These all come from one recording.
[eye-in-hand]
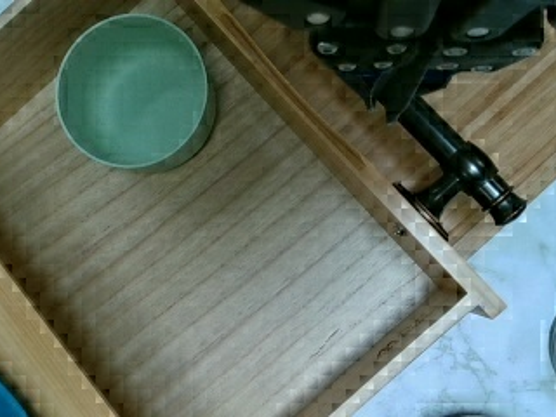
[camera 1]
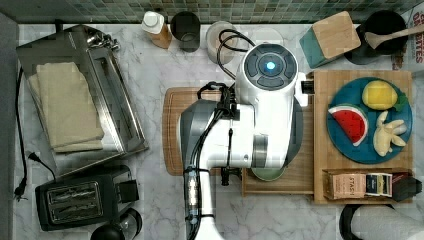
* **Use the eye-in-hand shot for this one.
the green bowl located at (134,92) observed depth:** 0.429 meters
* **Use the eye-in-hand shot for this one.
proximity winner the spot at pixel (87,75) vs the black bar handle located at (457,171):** The black bar handle located at (457,171)
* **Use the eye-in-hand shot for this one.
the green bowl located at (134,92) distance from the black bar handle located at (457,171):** 0.254 meters
